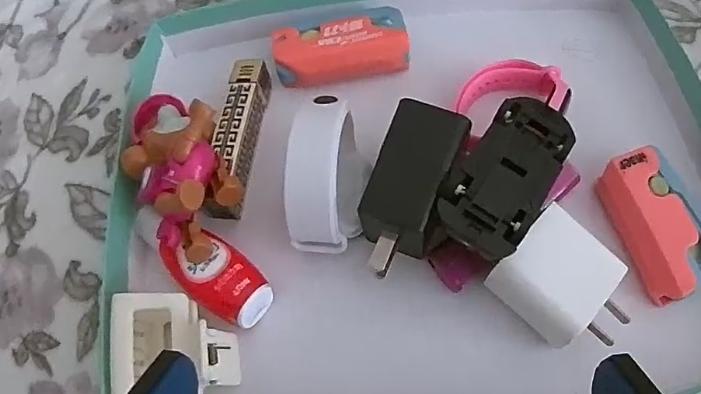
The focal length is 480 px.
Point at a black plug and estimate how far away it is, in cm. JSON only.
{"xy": [414, 181], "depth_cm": 17.3}
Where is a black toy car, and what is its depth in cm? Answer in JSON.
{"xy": [507, 173], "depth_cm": 17.3}
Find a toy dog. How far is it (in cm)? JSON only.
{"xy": [177, 162], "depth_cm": 17.7}
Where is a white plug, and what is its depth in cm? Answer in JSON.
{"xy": [554, 282], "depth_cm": 16.8}
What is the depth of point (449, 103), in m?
0.232
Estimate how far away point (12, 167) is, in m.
0.233
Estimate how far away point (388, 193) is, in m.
0.172
